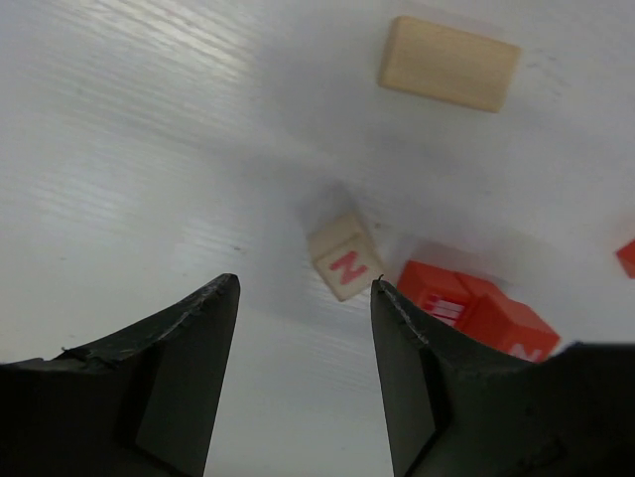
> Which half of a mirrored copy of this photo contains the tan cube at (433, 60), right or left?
left
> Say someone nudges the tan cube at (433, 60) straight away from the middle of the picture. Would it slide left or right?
right
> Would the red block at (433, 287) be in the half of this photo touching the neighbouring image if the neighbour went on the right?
yes
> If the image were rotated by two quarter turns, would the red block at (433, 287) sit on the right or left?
left
